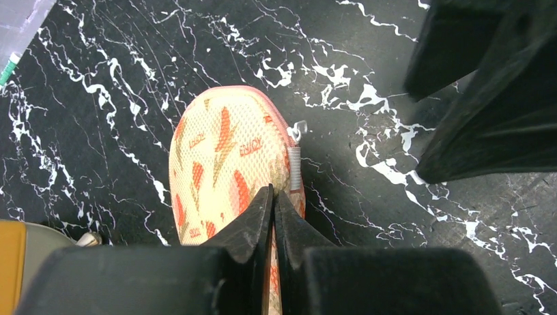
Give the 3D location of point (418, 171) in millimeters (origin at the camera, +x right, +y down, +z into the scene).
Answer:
(63, 6, 133)

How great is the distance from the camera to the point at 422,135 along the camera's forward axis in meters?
0.244

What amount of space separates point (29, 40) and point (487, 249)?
2.152ft

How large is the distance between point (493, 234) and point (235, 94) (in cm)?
21.6

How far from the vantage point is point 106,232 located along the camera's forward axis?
36.4 centimetres

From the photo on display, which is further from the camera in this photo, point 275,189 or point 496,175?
point 496,175

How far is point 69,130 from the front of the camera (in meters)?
0.406

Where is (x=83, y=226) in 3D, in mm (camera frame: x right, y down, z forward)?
(-255, 91, 380)

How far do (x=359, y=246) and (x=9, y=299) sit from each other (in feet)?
1.035

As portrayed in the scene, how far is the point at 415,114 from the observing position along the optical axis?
0.811ft

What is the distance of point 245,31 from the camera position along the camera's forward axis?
0.316 metres

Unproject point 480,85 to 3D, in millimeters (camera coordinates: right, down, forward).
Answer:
(66, -24, 96)

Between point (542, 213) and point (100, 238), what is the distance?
0.441 meters

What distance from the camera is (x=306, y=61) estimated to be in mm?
287

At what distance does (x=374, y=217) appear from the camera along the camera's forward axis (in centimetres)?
25.2

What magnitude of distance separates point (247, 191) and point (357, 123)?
141mm

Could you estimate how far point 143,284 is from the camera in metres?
0.031

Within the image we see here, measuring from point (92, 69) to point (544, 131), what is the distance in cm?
47.1

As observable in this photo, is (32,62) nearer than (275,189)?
No

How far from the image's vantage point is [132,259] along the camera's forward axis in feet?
0.106

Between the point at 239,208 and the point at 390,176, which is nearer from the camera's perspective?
the point at 239,208

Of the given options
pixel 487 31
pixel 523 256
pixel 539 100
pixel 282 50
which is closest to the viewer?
pixel 539 100

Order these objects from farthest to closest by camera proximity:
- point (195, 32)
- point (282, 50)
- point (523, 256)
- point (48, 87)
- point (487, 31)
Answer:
point (48, 87) > point (195, 32) > point (282, 50) > point (523, 256) > point (487, 31)
